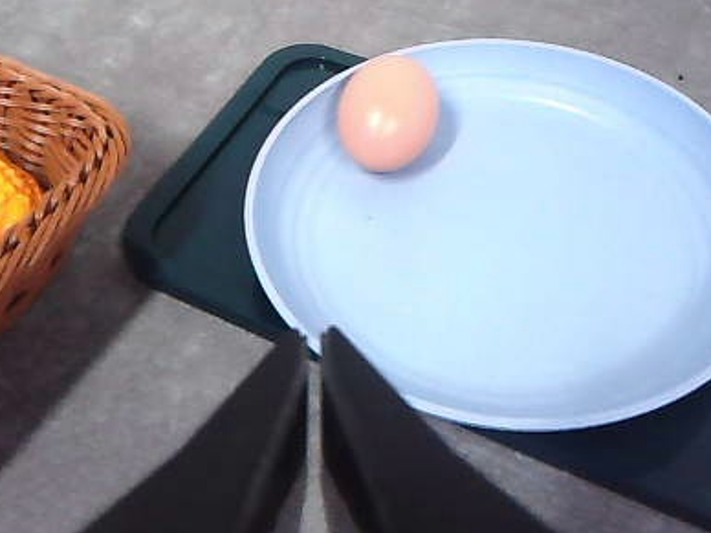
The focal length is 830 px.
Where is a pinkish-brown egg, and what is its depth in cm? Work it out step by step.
Pixel: (387, 114)
Edge pixels: (388, 55), (388, 171)
Size in pixels = 171 - 55 = 116 px
Physical size ≈ 5.1 cm
Distance from the camera = focal length · physical size / size in pixels = 830 · 5.1 / 116 = 36.5 cm
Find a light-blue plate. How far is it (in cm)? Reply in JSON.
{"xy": [570, 264], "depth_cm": 32.7}
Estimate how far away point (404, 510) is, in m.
0.07
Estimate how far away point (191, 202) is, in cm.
36.5
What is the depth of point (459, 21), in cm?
45.8
